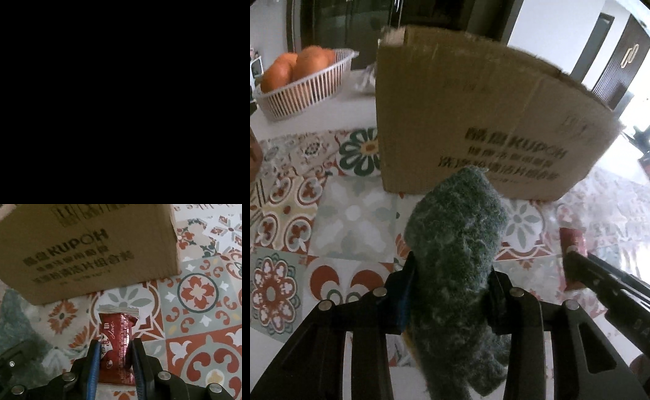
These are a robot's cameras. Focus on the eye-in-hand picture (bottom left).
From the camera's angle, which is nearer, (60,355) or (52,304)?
(60,355)

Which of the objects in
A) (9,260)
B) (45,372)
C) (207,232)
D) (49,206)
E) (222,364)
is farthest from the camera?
(207,232)

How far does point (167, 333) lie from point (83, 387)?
123 millimetres

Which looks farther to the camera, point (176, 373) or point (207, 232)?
point (207, 232)

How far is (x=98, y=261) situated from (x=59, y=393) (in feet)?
0.458

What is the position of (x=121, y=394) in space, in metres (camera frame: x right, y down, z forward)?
(0.001, 0.097, 0.159)

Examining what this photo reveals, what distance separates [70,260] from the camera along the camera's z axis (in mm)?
174

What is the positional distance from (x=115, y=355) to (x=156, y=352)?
0.238 ft

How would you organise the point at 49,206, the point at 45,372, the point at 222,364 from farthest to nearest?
the point at 45,372, the point at 222,364, the point at 49,206

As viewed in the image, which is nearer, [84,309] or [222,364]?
[222,364]

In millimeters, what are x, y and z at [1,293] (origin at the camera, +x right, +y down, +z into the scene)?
(-290, -19, 340)

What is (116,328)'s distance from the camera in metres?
0.119

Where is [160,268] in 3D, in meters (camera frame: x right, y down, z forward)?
(0.045, -0.039, 0.188)

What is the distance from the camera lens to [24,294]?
0.755 feet

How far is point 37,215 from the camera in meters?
0.121

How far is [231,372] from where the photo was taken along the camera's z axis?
13.2 centimetres

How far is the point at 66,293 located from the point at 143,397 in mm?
189

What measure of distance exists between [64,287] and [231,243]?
0.246 m

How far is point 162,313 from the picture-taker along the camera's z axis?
0.619 ft

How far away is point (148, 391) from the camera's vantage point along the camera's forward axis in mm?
71

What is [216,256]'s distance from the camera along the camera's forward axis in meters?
0.199

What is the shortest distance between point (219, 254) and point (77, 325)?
8.53 inches

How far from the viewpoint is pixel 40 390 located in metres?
0.073
